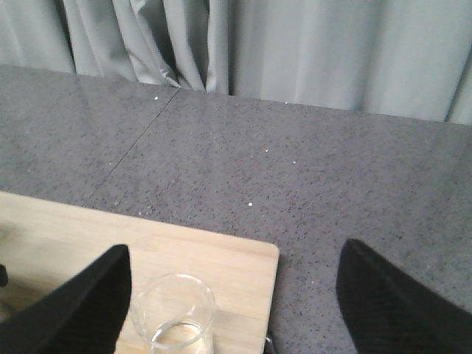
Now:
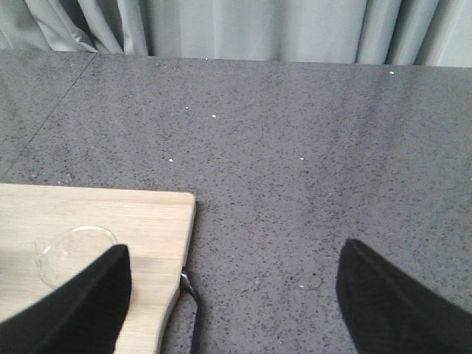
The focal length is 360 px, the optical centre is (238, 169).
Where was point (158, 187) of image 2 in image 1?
[238, 232]
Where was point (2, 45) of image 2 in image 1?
[94, 72]
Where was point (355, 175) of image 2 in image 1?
[457, 247]
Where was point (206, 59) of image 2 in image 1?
[286, 103]
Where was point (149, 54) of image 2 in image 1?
[229, 93]
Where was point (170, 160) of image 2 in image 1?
[250, 204]
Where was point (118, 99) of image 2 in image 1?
[199, 135]
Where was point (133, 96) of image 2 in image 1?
[214, 133]
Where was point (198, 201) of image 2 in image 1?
[280, 254]
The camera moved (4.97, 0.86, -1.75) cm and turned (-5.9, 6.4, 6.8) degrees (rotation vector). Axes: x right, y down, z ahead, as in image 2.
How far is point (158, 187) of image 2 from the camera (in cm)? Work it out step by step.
In image 1: (238, 232)
Lens distortion: small
With the camera's turn undone = (238, 232) rotated by (5.9, -6.4, -6.8) degrees = (203, 197)
Shift in x = 203 - 158 = 45 px
Pixels from centre = 203 - 238 = -35 px
Depth = (focal length * move right - pixels from centre * move ahead) / shift = (360 * 4.97 - (-35) * (-1.75)) / 45 = (1789.2 - 61.25) / 45 = 1727.95 / 45 = 38.4 cm
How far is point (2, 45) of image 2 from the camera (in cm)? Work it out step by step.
In image 1: (94, 72)
Lens distortion: small
With the camera's turn undone = (94, 72) rotated by (5.9, -6.4, -6.8) degrees = (25, 46)
Shift in x = 25 - 2 = 23 px
Pixels from centre = 25 - 238 = -213 px
Depth = (focal length * move right - pixels from centre * move ahead) / shift = (360 * 4.97 - (-213) * (-1.75)) / 23 = (1789.2 - 372.75) / 23 = 1416.45 / 23 = 61.6 cm
